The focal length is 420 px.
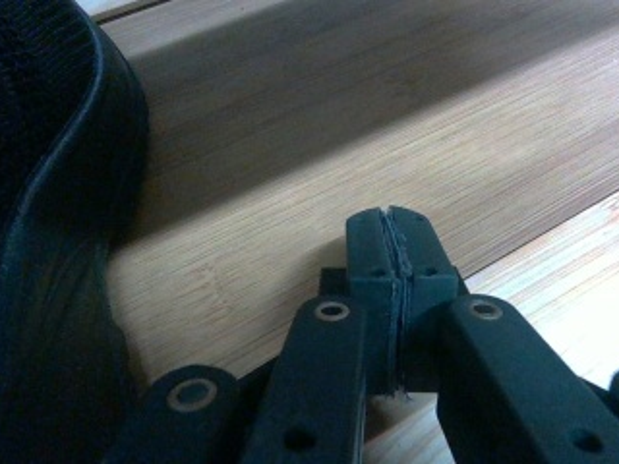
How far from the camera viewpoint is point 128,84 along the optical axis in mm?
155

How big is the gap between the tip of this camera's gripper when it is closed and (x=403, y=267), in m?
0.034

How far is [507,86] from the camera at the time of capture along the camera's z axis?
0.147 meters

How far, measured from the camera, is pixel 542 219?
117 mm

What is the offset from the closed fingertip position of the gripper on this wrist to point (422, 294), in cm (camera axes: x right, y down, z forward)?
(0.1, 0.4, -3.7)

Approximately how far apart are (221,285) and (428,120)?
0.088m

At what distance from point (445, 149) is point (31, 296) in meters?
0.117

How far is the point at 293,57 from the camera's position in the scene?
0.561 feet

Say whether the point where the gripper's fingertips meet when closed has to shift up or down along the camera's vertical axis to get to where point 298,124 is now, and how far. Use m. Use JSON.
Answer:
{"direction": "up", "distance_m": 0.046}

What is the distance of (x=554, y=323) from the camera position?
0.101 metres

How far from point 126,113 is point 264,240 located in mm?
63

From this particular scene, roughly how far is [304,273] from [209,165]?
54mm

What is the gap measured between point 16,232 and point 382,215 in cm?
7.3

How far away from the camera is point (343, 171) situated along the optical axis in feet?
0.448

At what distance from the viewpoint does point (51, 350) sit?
0.081 m

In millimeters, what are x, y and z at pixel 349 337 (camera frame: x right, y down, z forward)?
(6, 16, 65)

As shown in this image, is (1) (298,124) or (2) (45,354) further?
(1) (298,124)

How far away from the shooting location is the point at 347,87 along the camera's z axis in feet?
0.516

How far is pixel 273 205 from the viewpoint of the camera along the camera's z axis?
0.133 metres

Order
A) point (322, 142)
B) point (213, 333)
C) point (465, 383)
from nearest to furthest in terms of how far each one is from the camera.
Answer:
point (465, 383), point (213, 333), point (322, 142)

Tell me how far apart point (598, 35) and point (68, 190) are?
188 mm

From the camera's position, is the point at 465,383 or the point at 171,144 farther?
the point at 171,144

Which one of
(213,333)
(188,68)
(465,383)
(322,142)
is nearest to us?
(465,383)

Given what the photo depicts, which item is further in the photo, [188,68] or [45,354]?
[188,68]

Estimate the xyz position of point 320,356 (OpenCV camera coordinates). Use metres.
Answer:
(0.002, 0.018, 0.062)

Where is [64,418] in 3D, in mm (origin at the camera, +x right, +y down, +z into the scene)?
(-43, 33, 78)

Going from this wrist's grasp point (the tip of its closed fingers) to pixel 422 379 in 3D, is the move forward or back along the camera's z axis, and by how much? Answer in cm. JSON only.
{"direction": "back", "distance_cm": 3.2}
